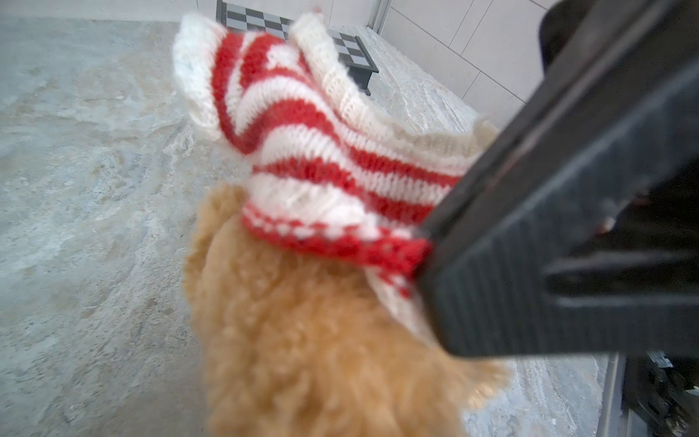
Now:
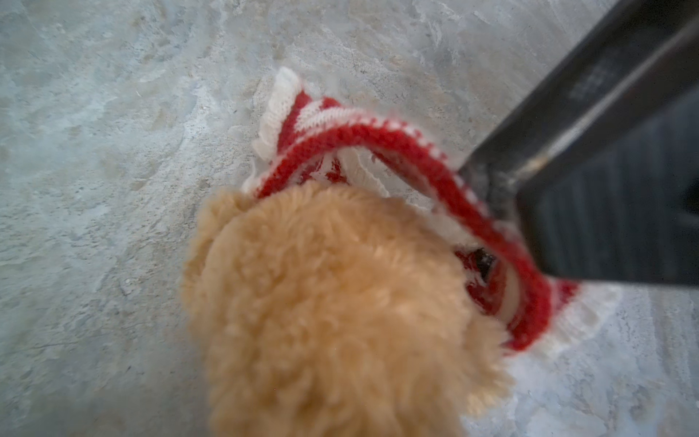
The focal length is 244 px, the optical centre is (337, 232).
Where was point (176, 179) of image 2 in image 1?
[126, 302]
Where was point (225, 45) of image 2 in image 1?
[175, 182]
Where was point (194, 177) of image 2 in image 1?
[141, 298]
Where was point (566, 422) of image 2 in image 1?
out of view
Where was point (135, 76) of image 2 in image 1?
[92, 216]
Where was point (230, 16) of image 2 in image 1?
[180, 159]
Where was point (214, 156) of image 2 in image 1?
[161, 277]
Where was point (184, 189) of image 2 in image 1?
[132, 310]
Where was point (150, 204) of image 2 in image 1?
[99, 329]
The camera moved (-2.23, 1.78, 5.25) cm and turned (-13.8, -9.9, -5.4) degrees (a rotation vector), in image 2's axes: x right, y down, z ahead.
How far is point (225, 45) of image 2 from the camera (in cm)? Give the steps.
Same point in image 1: (175, 182)
Lens distortion: small, but non-square pixels can throw off triangulation
Depth ~ 18.3 cm
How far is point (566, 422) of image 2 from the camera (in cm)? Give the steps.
Same point in image 1: out of view, so can't triangulate
Depth ~ 13.9 cm
